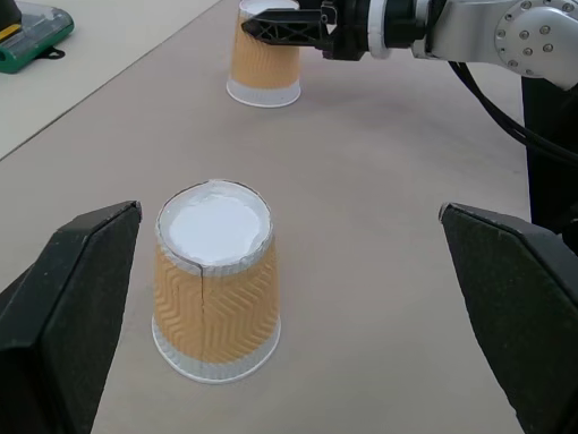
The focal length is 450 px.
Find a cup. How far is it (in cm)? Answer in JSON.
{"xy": [217, 279], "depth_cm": 18.2}
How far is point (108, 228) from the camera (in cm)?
8.3
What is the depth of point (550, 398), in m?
0.067
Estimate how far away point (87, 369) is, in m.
0.072
